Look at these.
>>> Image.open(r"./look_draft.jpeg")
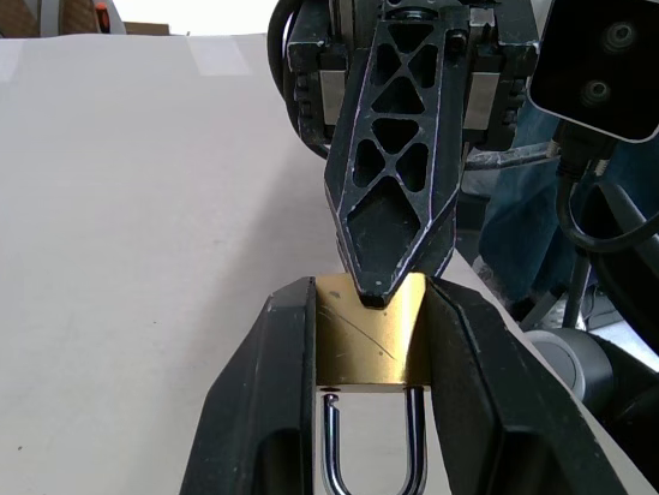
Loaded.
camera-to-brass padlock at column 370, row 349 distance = 0.085 m
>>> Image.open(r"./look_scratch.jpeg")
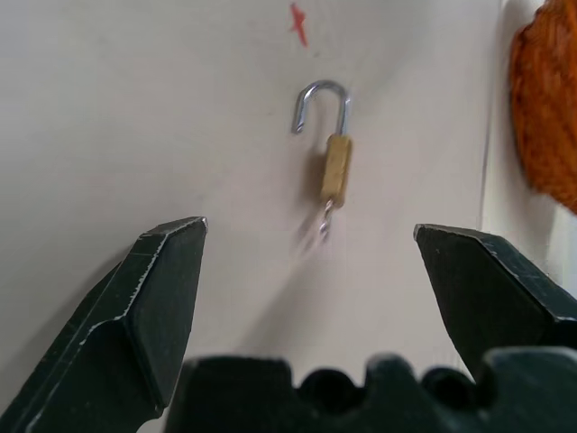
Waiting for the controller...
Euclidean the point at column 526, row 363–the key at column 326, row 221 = 0.097 m
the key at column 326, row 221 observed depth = 0.145 m
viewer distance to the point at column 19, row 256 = 0.075 m
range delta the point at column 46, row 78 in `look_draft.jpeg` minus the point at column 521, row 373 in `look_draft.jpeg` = 0.395 m
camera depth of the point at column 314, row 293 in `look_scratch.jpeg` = 0.138 m
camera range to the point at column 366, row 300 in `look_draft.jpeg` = 0.086 m
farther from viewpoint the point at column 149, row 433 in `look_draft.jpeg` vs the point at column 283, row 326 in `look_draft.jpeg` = The point at column 149, row 433 in `look_draft.jpeg`
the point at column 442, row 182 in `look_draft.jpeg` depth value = 0.096 m
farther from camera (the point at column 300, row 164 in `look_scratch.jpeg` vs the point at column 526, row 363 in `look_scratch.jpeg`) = The point at column 300, row 164 in `look_scratch.jpeg`
